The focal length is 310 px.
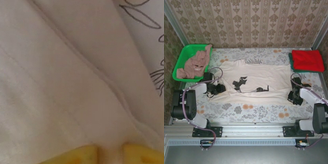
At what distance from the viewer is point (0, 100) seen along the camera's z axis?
9.7cm

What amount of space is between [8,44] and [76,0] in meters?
0.023

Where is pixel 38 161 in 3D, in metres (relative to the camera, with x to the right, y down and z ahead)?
(-0.014, 0.025, 0.104)

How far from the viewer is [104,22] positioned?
87 mm

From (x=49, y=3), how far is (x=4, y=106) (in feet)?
0.114

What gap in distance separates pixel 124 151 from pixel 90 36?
34 millimetres

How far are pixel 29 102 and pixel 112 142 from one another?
28mm

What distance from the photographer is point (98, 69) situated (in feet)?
0.305

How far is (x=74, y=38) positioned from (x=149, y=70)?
0.082ft

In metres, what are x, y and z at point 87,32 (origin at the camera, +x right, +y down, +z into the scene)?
(0.002, -0.015, 0.089)

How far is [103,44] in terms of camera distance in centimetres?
9.0

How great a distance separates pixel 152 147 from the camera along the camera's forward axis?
98 mm

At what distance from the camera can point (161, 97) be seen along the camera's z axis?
0.097 metres

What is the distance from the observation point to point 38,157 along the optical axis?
0.340 ft

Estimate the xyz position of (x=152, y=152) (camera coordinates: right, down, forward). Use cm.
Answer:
(1.9, 1.9, 8.4)

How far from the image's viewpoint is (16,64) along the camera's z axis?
0.092m

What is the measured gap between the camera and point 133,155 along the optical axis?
0.274 ft
